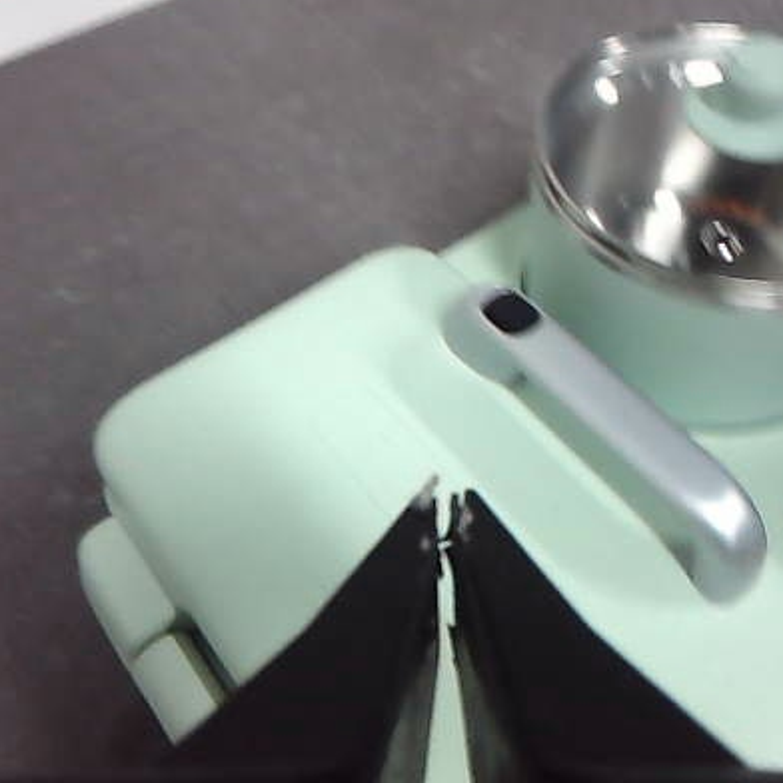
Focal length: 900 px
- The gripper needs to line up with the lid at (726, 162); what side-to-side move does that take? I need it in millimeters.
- I'd say 114 mm right.
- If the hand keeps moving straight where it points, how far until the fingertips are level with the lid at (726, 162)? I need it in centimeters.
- About 26.6 cm, forward only.
